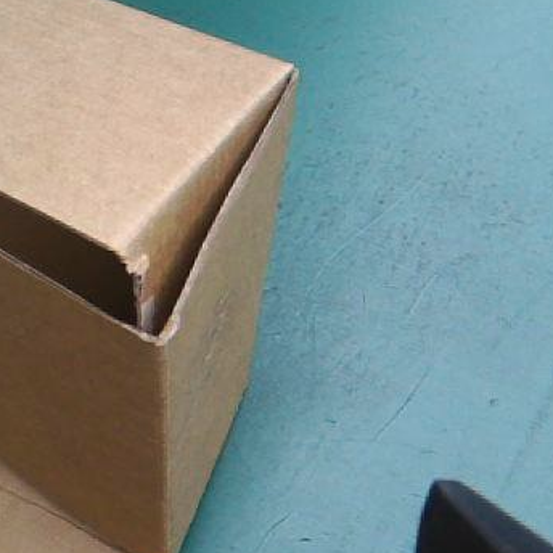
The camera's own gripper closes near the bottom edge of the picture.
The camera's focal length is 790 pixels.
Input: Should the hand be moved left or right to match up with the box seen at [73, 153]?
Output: Left.
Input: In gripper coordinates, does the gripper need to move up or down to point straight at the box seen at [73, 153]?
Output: Up.
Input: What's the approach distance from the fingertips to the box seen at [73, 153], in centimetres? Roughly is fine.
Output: 9 cm.
